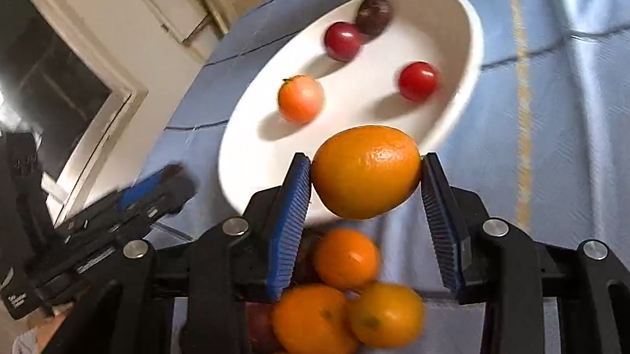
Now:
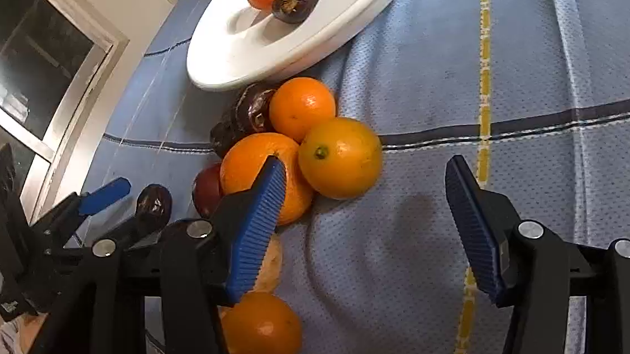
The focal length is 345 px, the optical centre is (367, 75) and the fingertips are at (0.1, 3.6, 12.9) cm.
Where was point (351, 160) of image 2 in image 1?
[398, 328]
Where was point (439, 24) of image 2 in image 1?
[478, 178]
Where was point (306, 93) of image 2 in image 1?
[351, 249]
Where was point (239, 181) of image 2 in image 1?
[293, 335]
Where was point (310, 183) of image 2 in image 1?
[357, 336]
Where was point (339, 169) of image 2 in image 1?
[386, 334]
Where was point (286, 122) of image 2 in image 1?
[333, 277]
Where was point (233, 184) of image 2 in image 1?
[286, 337]
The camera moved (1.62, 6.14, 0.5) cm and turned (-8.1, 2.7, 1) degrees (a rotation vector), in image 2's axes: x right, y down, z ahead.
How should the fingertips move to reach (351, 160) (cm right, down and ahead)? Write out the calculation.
In image 1: (398, 328)
Lens distortion: too large to triangulate
Estimated depth: about 13.6 cm
Right of the camera = (x - centre x) * depth / focal length = (351 - 367) * 13.6 / 345 = -0.6 cm
Down from the camera = (y - centre y) * depth / focal length = (160 - 75) * 13.6 / 345 = 3.4 cm
From the fingertips = (right, down, depth) - fingertips = (-0.6, 3.4, 13.6) - (0.1, 3.6, 12.9) = (-0.7, -0.2, 0.7) cm
Between the fingers? maybe
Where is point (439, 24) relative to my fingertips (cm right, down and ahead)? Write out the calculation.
In image 1: (478, 178)
Lens distortion: too large to triangulate
Estimated depth: about 19.4 cm
Right of the camera: about 4.2 cm
Down from the camera: about -2.9 cm
From the fingertips = (right, down, depth) - fingertips = (4.2, -2.9, 19.4) - (0.1, 3.6, 12.9) = (4.1, -6.5, 6.5) cm
Between the fingers? no
